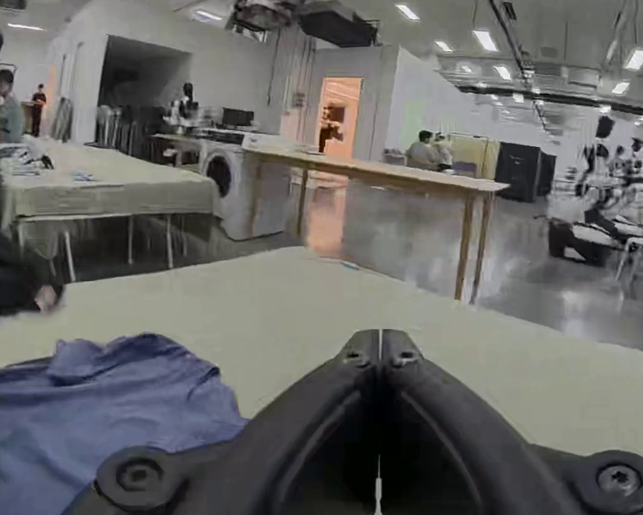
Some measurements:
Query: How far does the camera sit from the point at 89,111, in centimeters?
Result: about 524.3 cm
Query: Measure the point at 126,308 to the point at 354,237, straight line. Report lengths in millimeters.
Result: about 2851 mm
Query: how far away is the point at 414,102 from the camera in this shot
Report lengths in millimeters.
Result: about 6977 mm
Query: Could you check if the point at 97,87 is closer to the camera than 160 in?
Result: no
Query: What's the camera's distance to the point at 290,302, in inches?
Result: about 35.5 in
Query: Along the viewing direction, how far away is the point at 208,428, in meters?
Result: about 0.464 m
